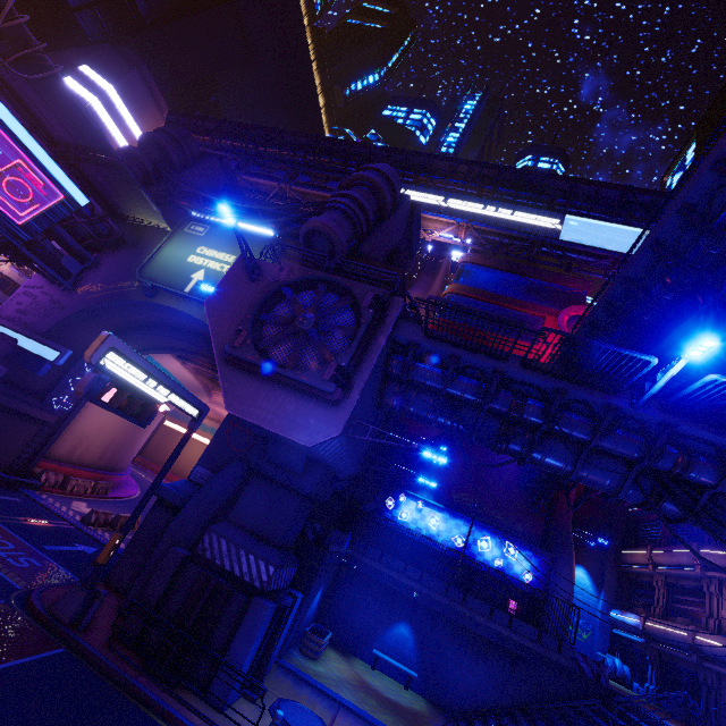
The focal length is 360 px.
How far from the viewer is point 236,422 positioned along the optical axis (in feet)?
56.3

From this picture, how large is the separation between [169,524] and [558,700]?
20.3 meters

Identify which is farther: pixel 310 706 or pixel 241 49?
pixel 241 49

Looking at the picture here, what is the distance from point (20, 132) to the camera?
1686cm

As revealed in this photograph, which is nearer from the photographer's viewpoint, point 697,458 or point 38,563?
point 697,458

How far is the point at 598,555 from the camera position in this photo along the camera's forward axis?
31250 millimetres

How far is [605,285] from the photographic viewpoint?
17.5m

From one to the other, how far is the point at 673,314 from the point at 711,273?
1.76m

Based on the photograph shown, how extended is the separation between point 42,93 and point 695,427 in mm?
27536

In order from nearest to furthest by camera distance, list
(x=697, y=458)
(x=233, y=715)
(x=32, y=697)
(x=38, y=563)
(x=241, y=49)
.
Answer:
(x=32, y=697)
(x=233, y=715)
(x=697, y=458)
(x=38, y=563)
(x=241, y=49)

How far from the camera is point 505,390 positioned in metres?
12.9

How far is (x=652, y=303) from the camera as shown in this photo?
14.0m

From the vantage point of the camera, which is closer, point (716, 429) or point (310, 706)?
point (716, 429)

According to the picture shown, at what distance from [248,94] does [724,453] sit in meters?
93.2

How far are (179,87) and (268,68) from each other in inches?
673

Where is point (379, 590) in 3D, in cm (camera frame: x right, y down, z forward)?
(94, 1295, 2067)

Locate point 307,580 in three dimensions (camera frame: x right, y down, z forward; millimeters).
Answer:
(-2395, 9458, 15805)

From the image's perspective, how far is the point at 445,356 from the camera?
43.2 feet

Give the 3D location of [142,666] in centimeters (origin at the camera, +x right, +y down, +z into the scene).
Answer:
(-626, 861, 1030)

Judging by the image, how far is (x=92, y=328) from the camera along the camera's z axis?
75.5 ft

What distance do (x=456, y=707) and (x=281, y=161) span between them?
197 feet

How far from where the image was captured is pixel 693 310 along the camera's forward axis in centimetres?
1302

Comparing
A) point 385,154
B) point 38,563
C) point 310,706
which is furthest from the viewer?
point 385,154
